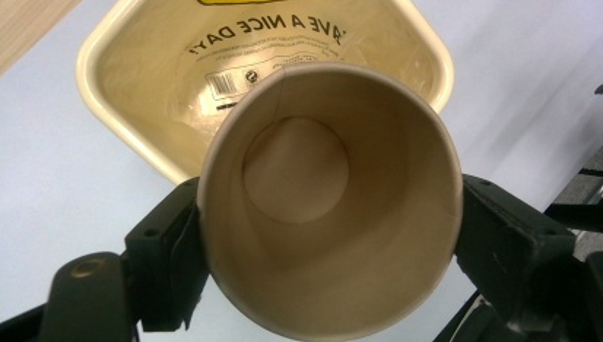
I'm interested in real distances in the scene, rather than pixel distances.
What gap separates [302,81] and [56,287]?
0.063 meters

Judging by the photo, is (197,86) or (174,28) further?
(197,86)

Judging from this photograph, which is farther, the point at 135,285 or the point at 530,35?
the point at 530,35

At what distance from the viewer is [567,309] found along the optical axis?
0.203ft

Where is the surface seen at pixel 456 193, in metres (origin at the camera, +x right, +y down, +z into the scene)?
(0.038, 0.006, 0.077)

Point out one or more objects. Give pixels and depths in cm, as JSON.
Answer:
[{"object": "empty cup", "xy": [329, 195], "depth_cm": 15.6}]

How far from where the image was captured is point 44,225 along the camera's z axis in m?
0.278

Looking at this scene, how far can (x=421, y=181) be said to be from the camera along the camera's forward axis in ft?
0.295

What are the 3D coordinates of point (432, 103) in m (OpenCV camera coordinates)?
(0.076, -0.039, 0.184)

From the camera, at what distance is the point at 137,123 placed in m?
0.161

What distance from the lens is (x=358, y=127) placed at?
113 millimetres

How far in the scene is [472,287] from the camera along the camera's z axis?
1.228ft

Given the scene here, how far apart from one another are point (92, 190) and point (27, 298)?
0.112 m

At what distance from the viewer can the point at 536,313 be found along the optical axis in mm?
65

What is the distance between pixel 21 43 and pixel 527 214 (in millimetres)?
387

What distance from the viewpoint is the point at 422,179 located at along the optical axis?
0.292 feet

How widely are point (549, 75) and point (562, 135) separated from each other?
74 mm

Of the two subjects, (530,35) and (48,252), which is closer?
(48,252)
